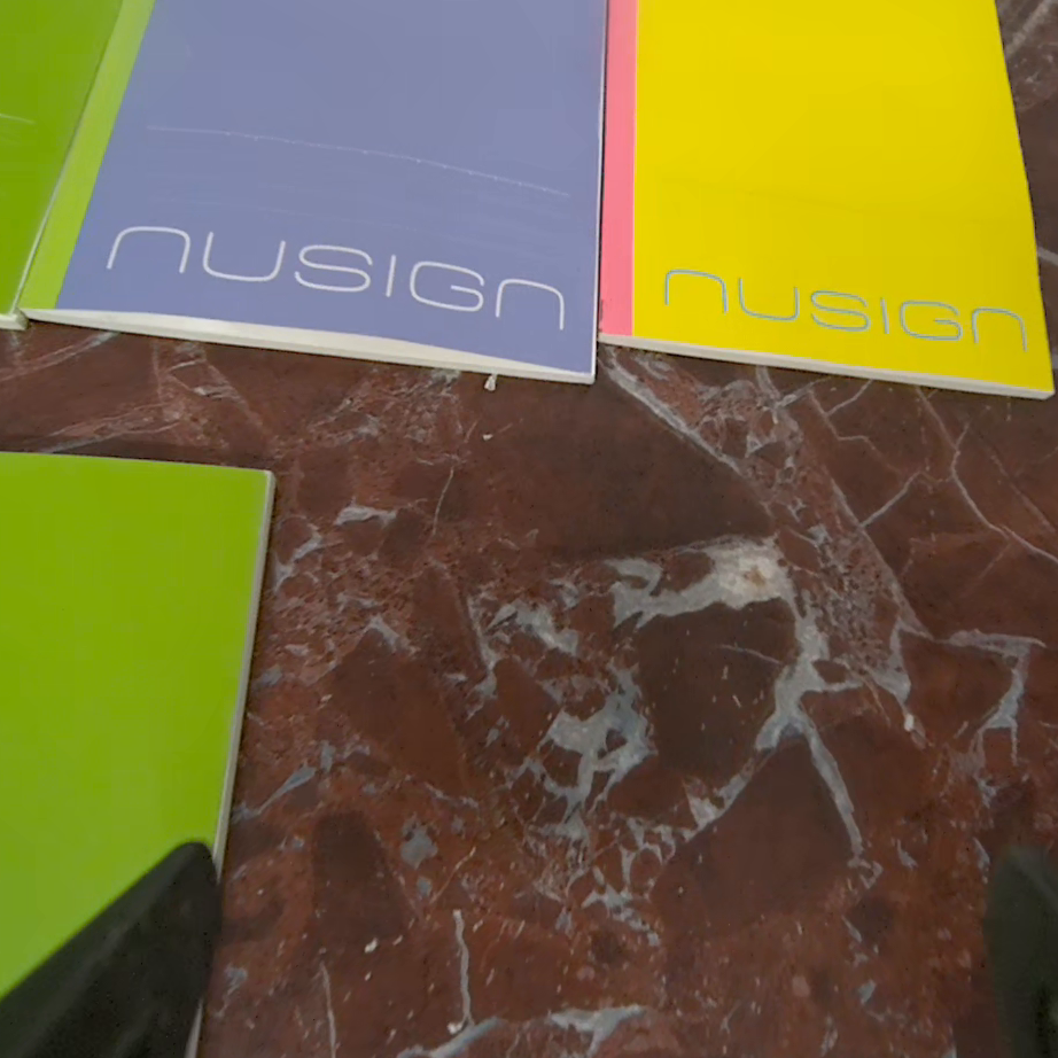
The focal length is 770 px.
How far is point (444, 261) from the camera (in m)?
0.219
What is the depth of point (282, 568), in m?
0.192
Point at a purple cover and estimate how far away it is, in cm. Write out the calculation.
Location: (362, 111)
Opposite edges: (145, 36), (601, 98)
Apparent size = √((601 − 145)² + (98 − 36)²) = 460 px
Physical size ≈ 13.8 cm
Depth = focal length × physical size ÷ apparent size = 770 × 13.8 ÷ 460 = 23.1 cm
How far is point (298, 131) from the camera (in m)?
0.227
